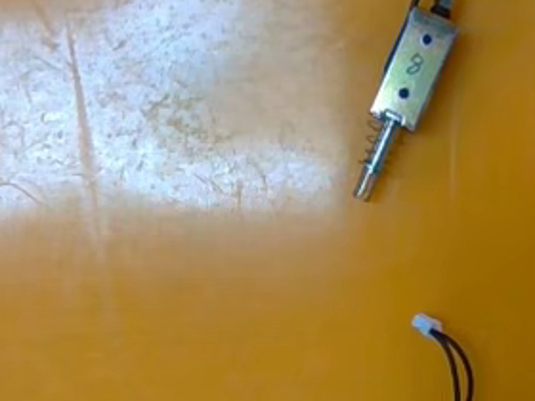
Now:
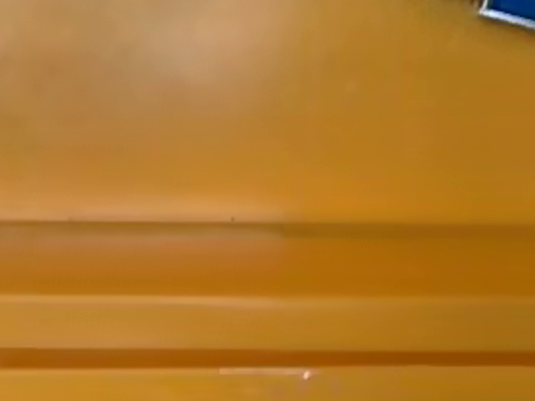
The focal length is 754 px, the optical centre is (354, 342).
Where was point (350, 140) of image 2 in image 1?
out of view
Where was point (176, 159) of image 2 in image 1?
out of view
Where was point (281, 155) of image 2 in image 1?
out of view
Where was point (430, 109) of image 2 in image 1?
out of view
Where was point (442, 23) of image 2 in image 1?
out of view
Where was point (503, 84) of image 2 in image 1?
out of view
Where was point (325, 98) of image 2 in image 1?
out of view
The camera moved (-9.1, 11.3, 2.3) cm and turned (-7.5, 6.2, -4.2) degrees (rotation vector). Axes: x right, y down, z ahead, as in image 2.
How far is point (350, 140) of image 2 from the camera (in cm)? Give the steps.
Match in image 1: out of view, so can't triangulate
Depth by eye ≈ 23.9 cm
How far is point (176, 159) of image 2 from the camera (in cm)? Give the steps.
Match in image 1: out of view, so can't triangulate
Depth by eye ≈ 24.0 cm
